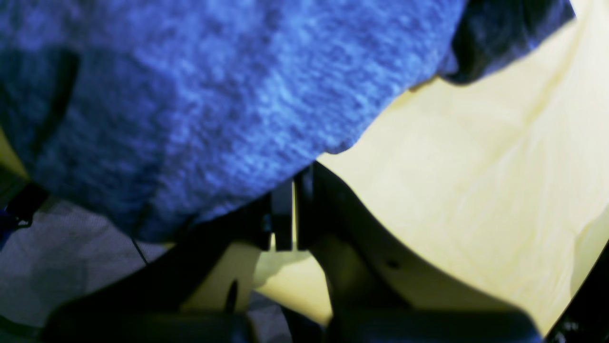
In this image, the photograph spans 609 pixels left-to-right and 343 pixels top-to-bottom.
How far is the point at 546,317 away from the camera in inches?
12.81

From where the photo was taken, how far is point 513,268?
24.3 centimetres

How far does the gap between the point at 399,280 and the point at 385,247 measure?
0.011 metres

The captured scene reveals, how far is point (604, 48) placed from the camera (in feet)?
0.570

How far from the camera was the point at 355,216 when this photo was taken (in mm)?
73

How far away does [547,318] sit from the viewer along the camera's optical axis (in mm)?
327

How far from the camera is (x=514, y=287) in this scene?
25.9cm

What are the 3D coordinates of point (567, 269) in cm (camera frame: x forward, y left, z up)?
(29.5, -30.4, -11.3)

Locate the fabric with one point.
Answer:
(214, 95)

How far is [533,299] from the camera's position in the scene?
0.293 meters

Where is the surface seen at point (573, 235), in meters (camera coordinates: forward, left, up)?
(0.261, -0.275, -0.065)

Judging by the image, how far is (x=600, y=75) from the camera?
0.180 meters

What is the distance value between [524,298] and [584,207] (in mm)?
114
